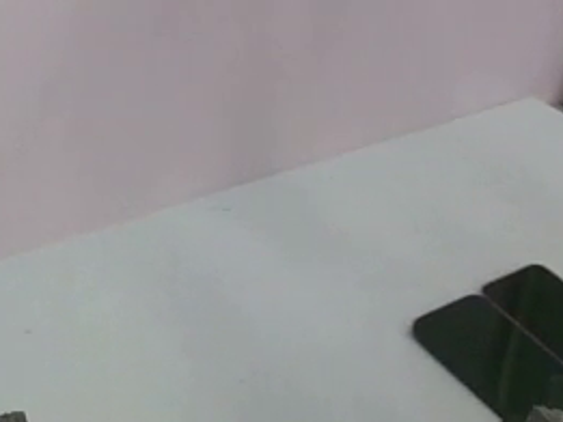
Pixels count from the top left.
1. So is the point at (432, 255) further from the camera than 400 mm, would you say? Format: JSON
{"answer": true}
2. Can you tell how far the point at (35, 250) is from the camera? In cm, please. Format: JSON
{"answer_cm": 73.6}
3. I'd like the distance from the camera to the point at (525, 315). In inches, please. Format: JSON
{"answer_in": 26.0}
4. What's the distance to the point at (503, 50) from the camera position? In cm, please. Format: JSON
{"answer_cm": 93.3}
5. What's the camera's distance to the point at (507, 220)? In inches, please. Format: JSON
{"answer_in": 30.9}
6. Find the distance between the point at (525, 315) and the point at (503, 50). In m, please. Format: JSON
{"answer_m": 0.375}
